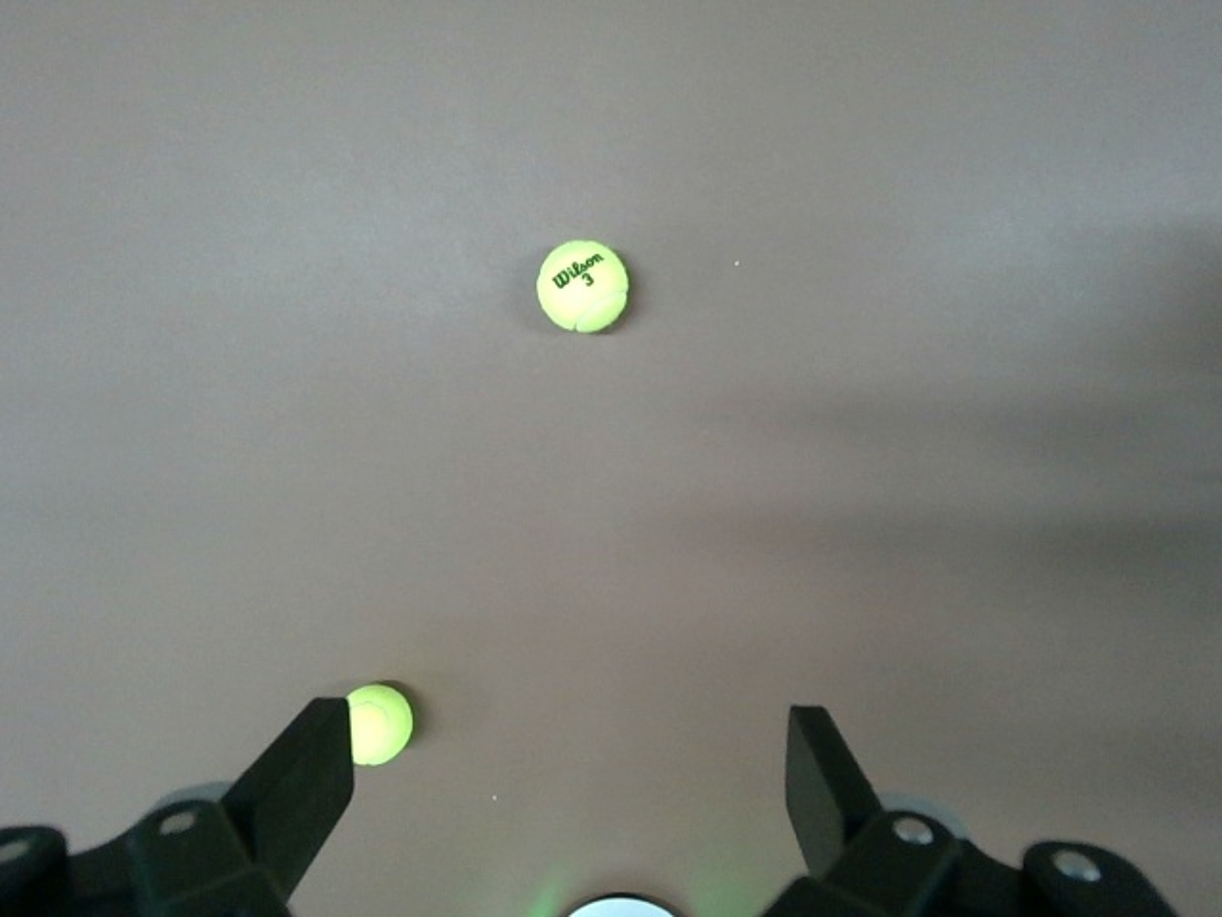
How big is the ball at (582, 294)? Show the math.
True span ≈ 6.5 cm
Endpoints: (582, 241), (582, 331)
Span in pixels = 331 - 241 = 90 px
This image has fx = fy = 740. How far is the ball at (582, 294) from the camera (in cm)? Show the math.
Depth = focal length × true span / span in pixels = 740 × 6.5 / 90 = 53.4 cm
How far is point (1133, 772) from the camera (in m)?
0.665
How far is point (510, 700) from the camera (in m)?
0.675
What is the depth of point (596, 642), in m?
0.661
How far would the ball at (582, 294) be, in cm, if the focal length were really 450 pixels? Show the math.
Depth = focal length × true span / span in pixels = 450 × 6.5 / 90 = 32.5 cm
